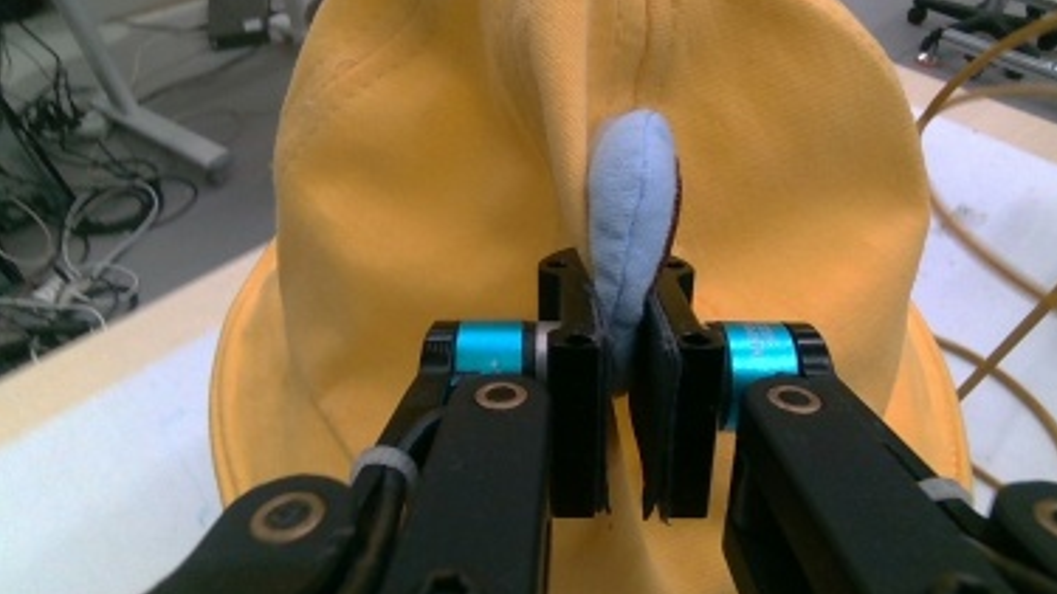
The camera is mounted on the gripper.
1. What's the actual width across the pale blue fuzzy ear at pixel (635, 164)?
1.3 centimetres.
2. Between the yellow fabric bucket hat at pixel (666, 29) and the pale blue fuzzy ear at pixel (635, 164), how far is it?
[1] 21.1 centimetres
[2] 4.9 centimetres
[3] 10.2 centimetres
2
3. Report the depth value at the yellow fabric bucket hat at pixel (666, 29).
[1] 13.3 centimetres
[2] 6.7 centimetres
1
